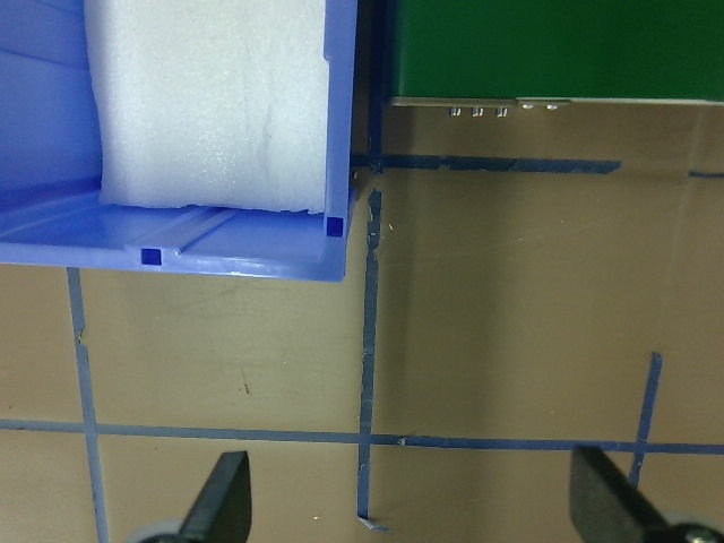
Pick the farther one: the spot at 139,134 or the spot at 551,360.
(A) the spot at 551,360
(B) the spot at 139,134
A
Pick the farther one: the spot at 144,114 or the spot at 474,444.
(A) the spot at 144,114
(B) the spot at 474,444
B
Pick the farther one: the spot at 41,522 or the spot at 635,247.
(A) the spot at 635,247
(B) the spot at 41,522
B
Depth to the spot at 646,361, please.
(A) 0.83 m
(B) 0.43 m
B
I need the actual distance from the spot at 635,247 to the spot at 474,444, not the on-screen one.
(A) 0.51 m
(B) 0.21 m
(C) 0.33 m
B
